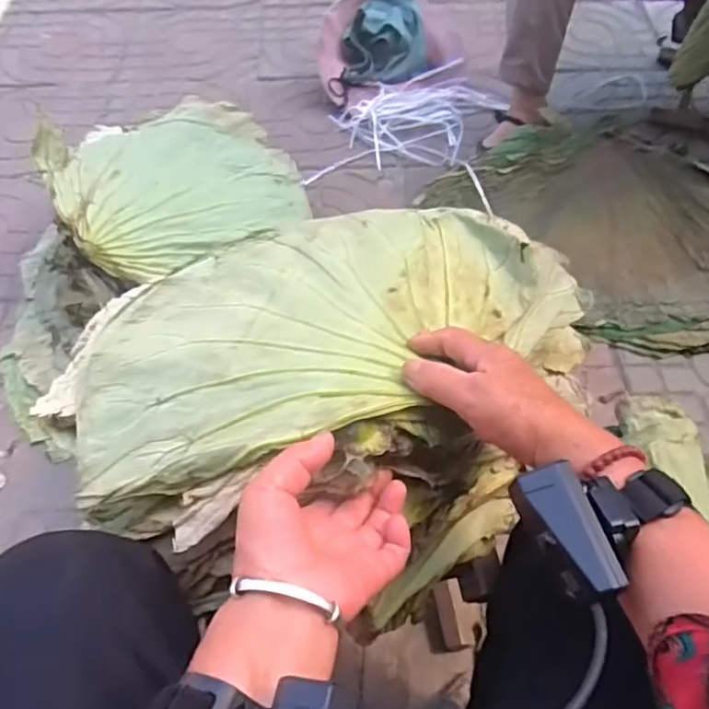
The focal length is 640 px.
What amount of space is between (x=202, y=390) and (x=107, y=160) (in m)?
0.612

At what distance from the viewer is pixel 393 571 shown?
1.262ft

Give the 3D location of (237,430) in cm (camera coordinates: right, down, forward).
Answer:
(-8.1, 5.2, 44.1)

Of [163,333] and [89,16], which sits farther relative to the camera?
[89,16]

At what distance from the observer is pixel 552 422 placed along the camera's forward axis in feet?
1.224

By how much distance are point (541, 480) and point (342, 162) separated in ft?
3.480

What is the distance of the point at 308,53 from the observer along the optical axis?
5.131ft

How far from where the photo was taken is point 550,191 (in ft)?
3.460

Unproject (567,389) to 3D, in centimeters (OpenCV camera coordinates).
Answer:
(19.4, 3.1, 58.2)

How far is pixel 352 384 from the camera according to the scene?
1.436 ft

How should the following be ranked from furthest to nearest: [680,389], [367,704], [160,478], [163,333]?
[680,389] > [367,704] > [163,333] > [160,478]

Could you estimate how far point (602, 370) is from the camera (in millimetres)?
981

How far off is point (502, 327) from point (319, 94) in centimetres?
110.6

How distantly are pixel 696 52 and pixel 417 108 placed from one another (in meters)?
0.520

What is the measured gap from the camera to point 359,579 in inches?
13.52

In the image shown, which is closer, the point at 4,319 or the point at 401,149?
the point at 4,319

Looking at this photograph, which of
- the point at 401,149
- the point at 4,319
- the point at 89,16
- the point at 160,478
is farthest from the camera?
the point at 89,16

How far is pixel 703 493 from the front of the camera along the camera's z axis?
73.9cm

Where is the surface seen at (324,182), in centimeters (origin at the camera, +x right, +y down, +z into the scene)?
(-5.8, -33.3, 124.0)

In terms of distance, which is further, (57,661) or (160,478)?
(160,478)

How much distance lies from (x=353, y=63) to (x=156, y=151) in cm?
61.2

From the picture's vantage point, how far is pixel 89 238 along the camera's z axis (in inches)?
33.29

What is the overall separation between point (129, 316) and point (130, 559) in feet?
0.848
